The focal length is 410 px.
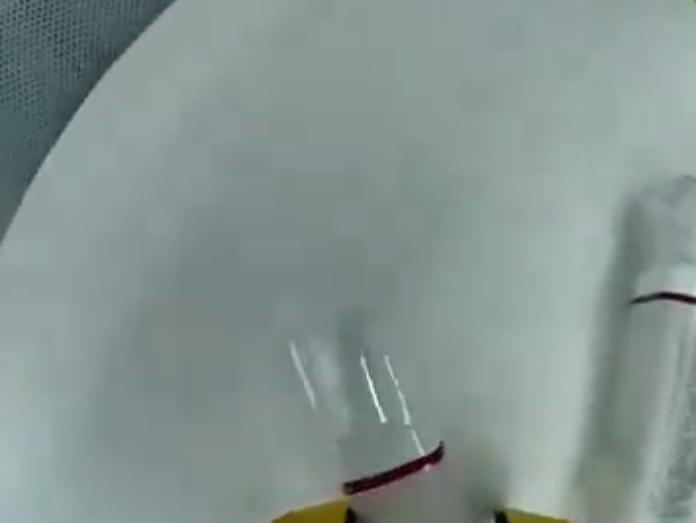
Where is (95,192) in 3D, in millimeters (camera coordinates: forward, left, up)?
(154, 110, 33)

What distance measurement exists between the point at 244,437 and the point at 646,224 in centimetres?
15.4

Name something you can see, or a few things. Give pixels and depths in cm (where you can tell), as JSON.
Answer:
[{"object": "larger clear bottle", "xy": [669, 359]}, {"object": "small bottle", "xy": [395, 486]}, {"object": "white table", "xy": [163, 281], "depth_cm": 14.0}]

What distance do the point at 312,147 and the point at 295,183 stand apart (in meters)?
0.014

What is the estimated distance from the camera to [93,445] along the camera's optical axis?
134 mm

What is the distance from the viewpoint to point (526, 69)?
0.443 feet

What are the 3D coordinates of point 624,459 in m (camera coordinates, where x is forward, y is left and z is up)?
(0.086, -0.075, -0.054)

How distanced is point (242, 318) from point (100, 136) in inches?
4.56

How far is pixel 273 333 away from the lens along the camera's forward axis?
0.423 ft

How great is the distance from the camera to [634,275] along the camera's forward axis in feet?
0.375

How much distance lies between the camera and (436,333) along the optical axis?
0.397 ft

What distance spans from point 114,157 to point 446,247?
14.2 centimetres

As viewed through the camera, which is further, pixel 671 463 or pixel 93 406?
pixel 93 406

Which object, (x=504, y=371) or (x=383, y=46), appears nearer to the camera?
(x=504, y=371)

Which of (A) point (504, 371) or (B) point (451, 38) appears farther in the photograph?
(B) point (451, 38)

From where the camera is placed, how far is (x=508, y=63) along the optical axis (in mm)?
136

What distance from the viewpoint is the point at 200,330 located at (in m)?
0.133

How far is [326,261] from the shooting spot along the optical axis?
13.1cm
